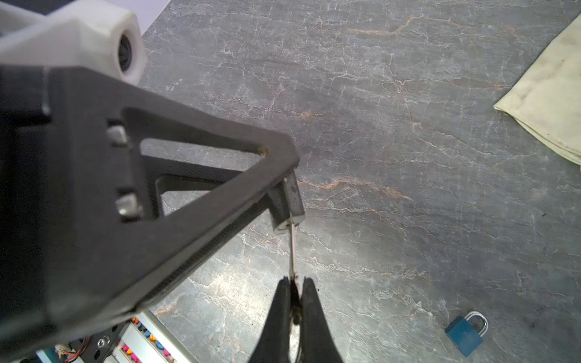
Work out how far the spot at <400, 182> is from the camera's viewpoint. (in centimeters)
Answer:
Depth: 27.3 centimeters.
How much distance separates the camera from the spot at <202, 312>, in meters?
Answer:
Around 0.268 meters.
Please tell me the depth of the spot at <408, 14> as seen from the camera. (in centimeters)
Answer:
Estimated at 34.6 centimeters.
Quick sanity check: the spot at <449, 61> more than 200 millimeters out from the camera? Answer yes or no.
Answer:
Yes.
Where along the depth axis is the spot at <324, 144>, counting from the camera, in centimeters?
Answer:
Approximately 30.5 centimeters.
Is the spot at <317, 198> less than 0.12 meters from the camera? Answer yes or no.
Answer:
No.
